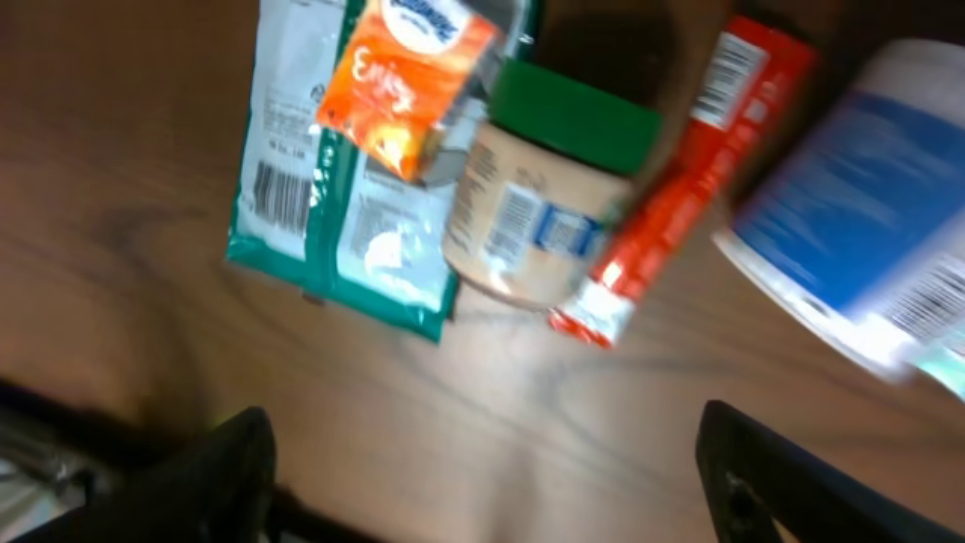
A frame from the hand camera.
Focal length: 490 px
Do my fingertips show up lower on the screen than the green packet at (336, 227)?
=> Yes.
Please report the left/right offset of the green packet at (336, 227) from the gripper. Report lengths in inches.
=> About 3 in left, I think.
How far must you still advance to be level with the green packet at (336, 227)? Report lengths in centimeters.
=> Approximately 17 cm.
